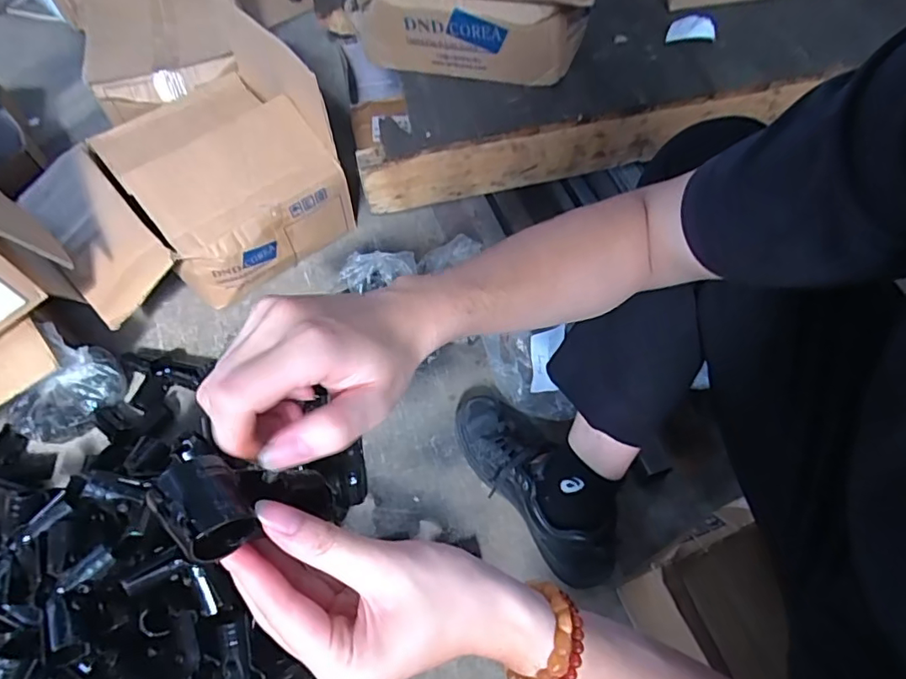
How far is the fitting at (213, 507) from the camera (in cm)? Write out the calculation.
Edges: (175, 456), (236, 551)
Physical span ≈ 4.6 cm
Span in the image = √((236 - 175)² + (551 - 456)²) = 113 px
Focal length ≈ 540 px
Distance from the camera = focal length × physical span / span in the image = 540 × 4.6 / 113 = 22.0 cm
